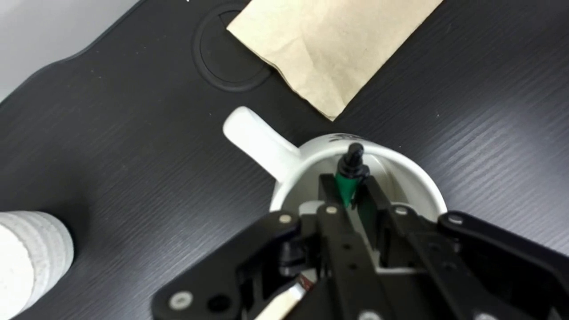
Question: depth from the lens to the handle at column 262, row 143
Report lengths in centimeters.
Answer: 16.8 cm from the camera.

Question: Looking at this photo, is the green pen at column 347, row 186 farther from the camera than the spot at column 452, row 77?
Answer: no

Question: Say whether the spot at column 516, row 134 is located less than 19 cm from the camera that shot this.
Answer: no

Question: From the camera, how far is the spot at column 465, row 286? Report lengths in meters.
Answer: Somewhere near 0.079 m.

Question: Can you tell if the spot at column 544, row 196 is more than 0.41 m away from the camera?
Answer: no

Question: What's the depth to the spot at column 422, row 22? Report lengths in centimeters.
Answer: Approximately 24.2 cm.

